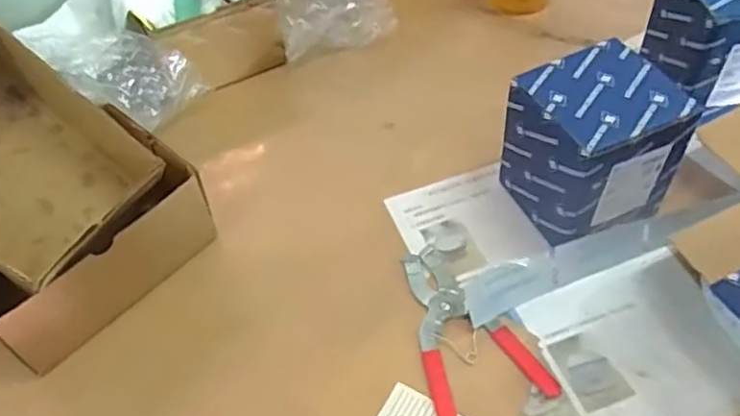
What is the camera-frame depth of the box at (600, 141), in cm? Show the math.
Edges: (601, 42), (600, 230)
Physical span across the view ≈ 16.3 cm
Span in pixels = √((601 - 600)² + (230 - 42)²) = 188 px
Focal length ≈ 660 px
Depth = focal length · physical span / span in pixels = 660 · 16.3 / 188 = 57.2 cm
